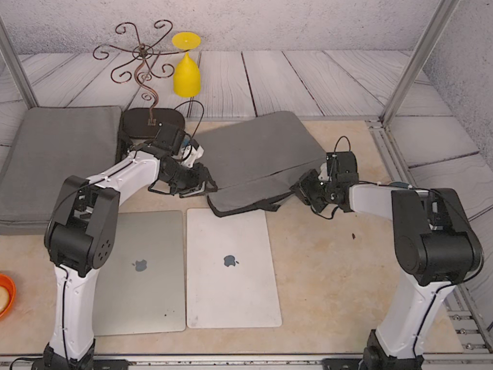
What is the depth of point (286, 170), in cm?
104.8
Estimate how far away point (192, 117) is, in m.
1.278
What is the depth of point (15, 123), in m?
1.119
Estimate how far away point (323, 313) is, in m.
0.835
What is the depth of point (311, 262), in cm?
91.5
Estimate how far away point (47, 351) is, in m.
0.645
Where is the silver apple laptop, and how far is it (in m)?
(158, 272), 0.886 m
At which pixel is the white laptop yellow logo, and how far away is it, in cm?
(231, 281), 87.0 cm
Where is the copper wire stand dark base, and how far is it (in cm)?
(150, 123), 118.8 cm
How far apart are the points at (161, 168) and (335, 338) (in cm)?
53.5
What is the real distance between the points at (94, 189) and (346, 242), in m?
0.683
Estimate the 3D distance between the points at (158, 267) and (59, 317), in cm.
31.4
